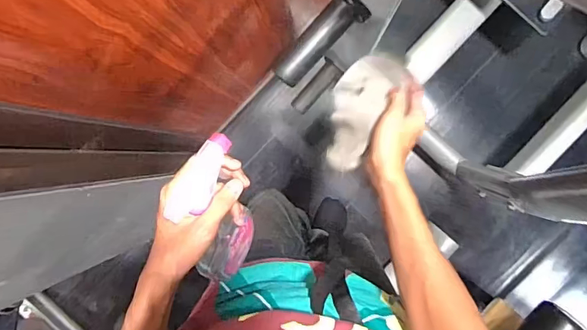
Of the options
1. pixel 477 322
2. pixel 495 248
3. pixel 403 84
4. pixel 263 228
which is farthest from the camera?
pixel 495 248

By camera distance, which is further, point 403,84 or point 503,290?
point 503,290

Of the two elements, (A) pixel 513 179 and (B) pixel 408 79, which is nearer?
(B) pixel 408 79

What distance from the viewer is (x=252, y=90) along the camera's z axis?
1.414m

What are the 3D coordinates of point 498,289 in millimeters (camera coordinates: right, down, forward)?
(619, 377, 1415)

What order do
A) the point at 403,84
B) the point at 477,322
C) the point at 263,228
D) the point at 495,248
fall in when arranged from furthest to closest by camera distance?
the point at 495,248 > the point at 263,228 > the point at 403,84 > the point at 477,322

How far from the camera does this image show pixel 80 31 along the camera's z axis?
51.0cm

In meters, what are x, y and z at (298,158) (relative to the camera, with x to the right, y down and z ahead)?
(0.015, -0.020, 1.433)

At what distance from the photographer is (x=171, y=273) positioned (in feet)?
1.438

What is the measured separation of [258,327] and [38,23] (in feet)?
1.204

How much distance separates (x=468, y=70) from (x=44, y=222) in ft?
3.872

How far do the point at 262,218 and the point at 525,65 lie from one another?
96.8 cm

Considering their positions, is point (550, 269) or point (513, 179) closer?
point (513, 179)

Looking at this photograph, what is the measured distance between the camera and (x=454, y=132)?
138.1 centimetres

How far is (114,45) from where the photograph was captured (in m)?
0.590

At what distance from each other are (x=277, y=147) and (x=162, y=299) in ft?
3.339

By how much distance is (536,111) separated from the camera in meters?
1.392

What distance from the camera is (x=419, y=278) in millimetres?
522

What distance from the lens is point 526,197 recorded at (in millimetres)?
973

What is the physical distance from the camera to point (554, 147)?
1076 mm

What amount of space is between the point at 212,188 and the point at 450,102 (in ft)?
3.673

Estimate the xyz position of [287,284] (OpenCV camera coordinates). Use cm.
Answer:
(-0.7, 15.7, 61.3)

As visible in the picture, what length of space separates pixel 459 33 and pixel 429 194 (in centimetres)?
47.1
